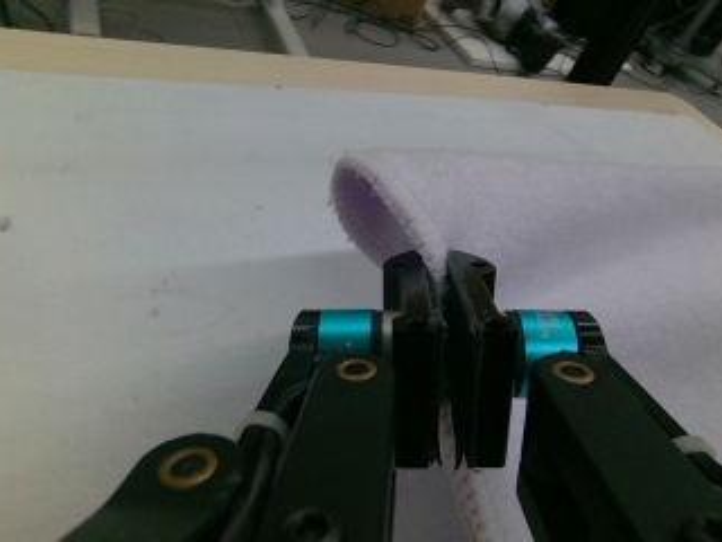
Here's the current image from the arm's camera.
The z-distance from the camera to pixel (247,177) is 21.1 centimeters.
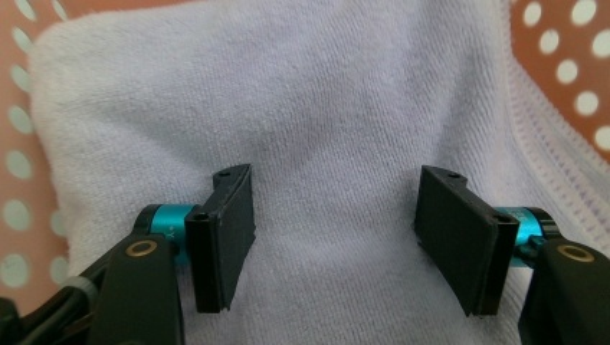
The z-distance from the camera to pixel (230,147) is 11.2 centimeters.
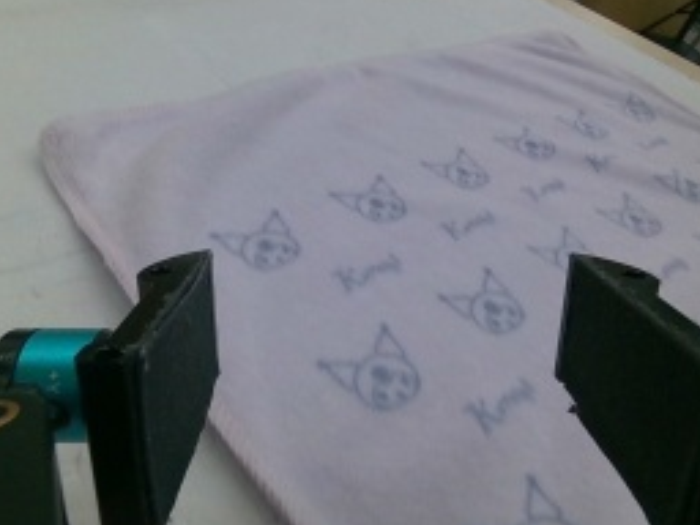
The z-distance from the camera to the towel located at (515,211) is 25.7 centimeters.
